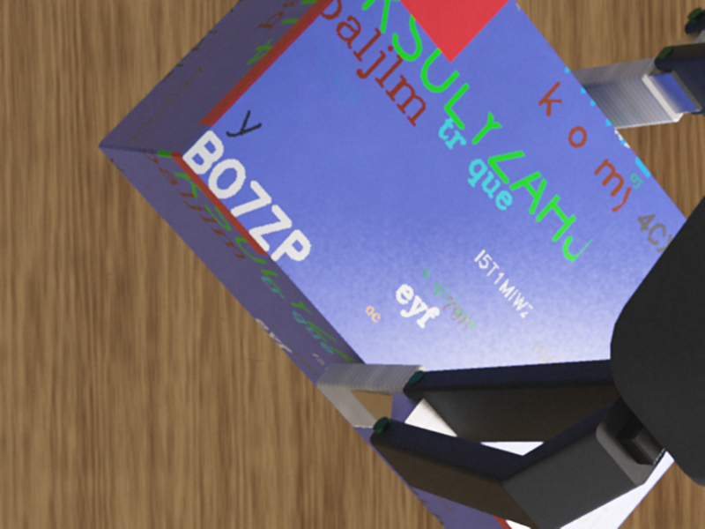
the point at (525, 3) camera depth - 72.3 inches
more distant: the point at (431, 113) or the point at (90, 458) - the point at (90, 458)
camera-to-point at (219, 490) distance - 73.2 inches
the point at (395, 313) z distance from camera - 21.8 inches
estimated 3D distance, the point at (395, 313) to the point at (525, 3) - 51.6 inches
